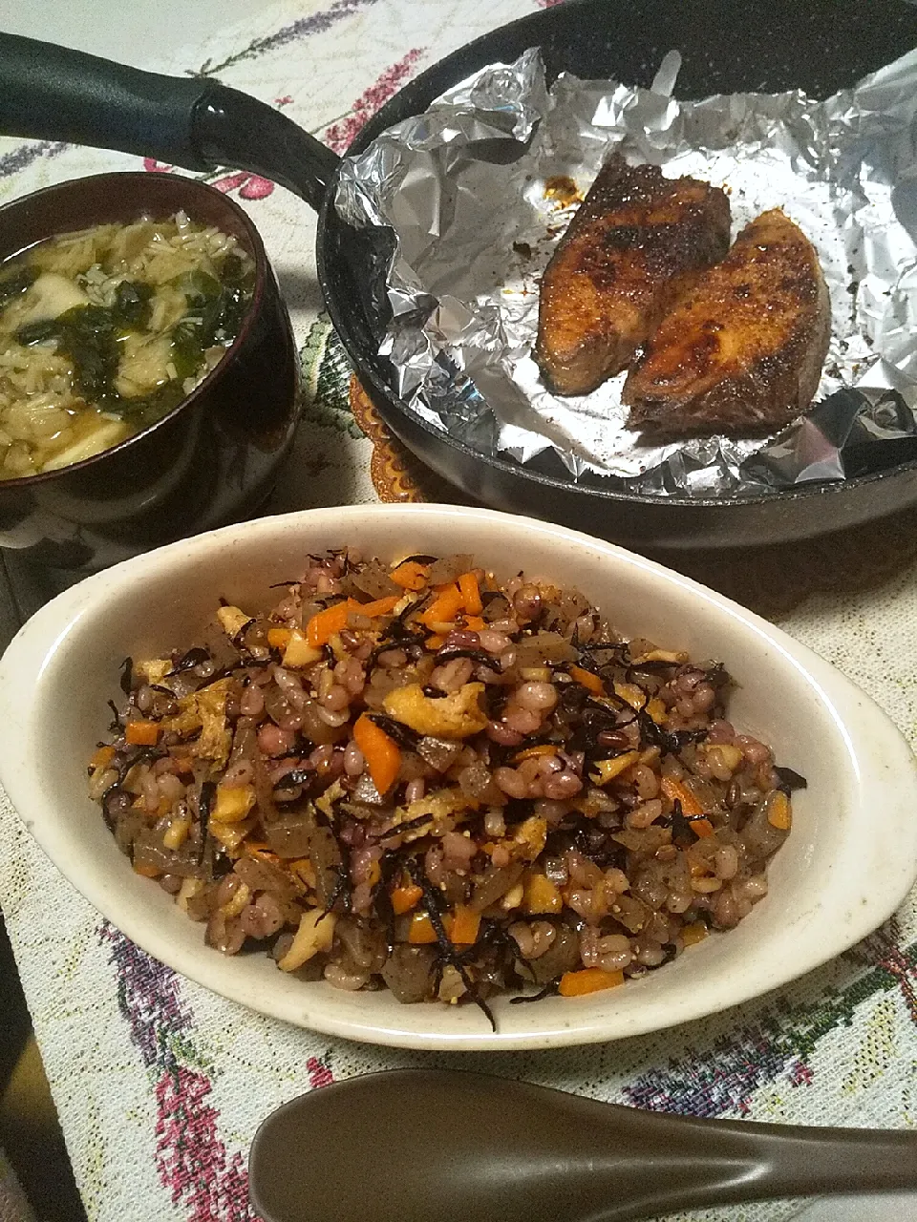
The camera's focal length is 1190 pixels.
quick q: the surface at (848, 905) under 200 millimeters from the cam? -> No
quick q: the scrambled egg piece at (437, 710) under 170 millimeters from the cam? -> No
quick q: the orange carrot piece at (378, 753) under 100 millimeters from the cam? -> No
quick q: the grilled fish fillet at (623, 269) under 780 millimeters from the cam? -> Yes
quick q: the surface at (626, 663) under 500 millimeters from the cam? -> Yes
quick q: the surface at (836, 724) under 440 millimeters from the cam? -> Yes
